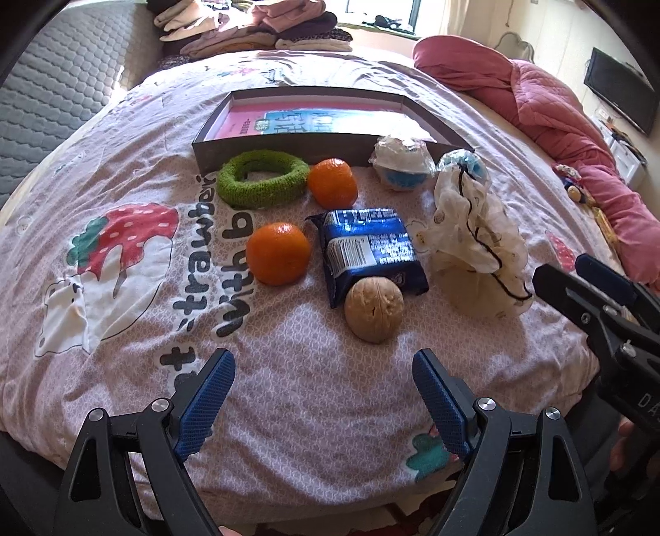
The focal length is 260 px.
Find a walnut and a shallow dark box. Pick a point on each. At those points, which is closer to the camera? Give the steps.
Walnut: pixel (374, 309), depth: about 12.5 cm
Shallow dark box: pixel (297, 144), depth: about 20.4 cm
Compare the depths: 12.5 < 20.4
Closer to the camera: walnut
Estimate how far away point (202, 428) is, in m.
0.07
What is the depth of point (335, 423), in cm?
11.3
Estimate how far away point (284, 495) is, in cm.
9.4
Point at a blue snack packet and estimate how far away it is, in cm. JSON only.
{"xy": [366, 251], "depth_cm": 14.5}
